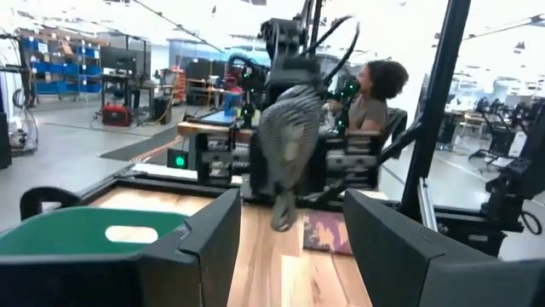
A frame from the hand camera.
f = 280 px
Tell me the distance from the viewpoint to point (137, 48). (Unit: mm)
about 4933 millimetres
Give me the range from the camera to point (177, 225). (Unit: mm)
about 340 millimetres
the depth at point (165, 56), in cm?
about 496.1 centimetres
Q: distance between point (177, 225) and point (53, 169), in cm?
about 333.9 centimetres
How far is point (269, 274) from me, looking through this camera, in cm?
about 42.9 centimetres
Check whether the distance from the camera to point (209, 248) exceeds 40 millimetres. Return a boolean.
true
